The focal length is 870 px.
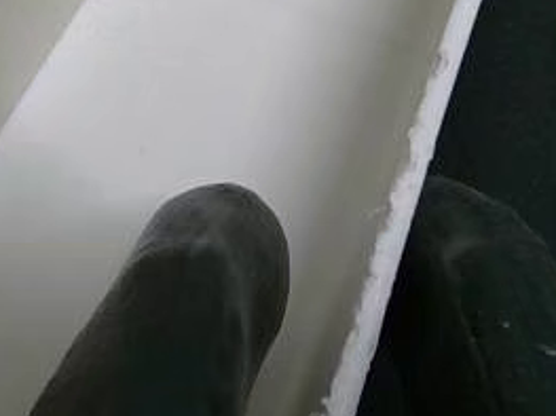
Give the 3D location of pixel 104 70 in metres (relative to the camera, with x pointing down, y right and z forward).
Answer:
(-0.026, -0.033, 0.160)

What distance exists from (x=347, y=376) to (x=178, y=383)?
0.047 feet

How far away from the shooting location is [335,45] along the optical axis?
0.498ft

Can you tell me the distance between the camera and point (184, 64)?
160 mm

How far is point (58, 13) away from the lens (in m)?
0.159

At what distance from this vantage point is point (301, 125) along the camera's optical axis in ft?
0.479

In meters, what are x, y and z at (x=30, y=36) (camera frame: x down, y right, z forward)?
(-0.031, -0.044, 0.151)

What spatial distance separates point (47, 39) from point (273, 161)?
0.051 meters

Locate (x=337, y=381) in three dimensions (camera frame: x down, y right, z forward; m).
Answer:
(0.014, 0.005, 0.068)

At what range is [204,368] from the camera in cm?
6.3

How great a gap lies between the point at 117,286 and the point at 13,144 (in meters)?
0.081

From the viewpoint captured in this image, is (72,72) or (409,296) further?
(72,72)

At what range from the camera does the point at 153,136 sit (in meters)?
0.152

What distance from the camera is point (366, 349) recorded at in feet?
0.229

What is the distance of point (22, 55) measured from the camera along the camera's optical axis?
0.490 feet

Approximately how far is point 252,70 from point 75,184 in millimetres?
39

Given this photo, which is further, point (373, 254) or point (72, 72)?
point (72, 72)

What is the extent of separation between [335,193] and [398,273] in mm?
53

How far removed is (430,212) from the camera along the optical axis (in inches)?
3.08

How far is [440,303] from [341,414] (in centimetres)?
1.2
